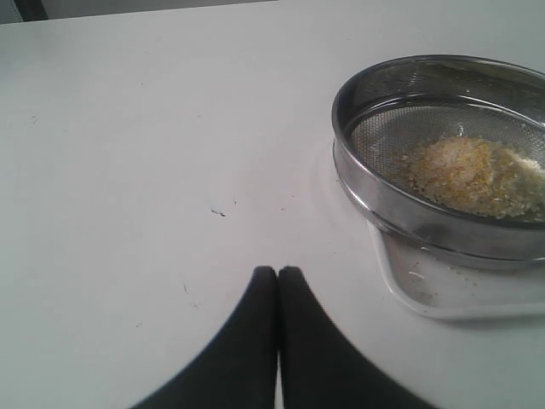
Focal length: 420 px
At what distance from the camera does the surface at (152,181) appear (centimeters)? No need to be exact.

36cm

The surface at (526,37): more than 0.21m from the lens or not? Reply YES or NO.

YES

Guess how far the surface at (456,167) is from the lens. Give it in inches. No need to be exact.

12in

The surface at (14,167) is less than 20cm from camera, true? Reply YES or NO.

NO

